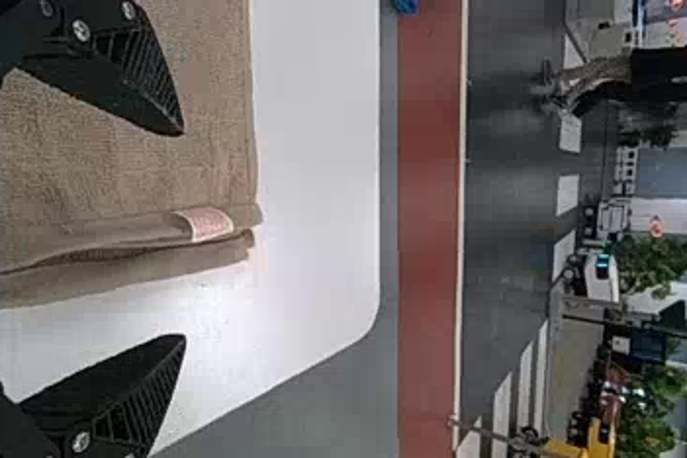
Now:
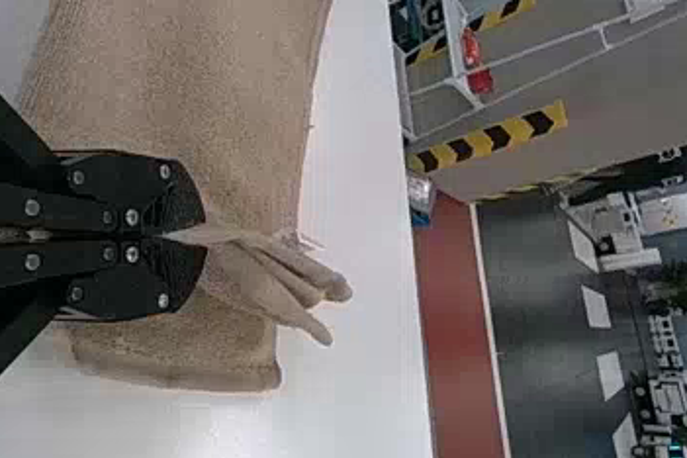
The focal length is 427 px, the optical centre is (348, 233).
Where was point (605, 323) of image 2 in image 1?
[575, 148]
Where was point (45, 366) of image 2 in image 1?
out of view
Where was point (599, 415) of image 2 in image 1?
[547, 228]
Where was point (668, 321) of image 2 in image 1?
[634, 153]
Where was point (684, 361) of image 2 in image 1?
[635, 189]
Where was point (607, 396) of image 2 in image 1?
[559, 212]
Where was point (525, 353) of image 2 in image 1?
[493, 165]
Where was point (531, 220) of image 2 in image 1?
[526, 28]
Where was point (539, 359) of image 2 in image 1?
[504, 172]
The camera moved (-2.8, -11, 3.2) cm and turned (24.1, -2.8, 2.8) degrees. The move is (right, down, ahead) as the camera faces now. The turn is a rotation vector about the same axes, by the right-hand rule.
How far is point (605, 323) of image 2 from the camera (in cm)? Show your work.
In image 1: (575, 148)
Lens distortion: small
With the camera's turn undone = (575, 148) rotated by (-24.1, 2.8, -2.8) degrees = (603, 318)
Disparity in y = 318 − 323 = -5 px, too small to triangulate
Depth ≈ 677.2 cm
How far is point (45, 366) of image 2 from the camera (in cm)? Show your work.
In image 1: out of view, so can't triangulate
Depth ≈ 18.5 cm
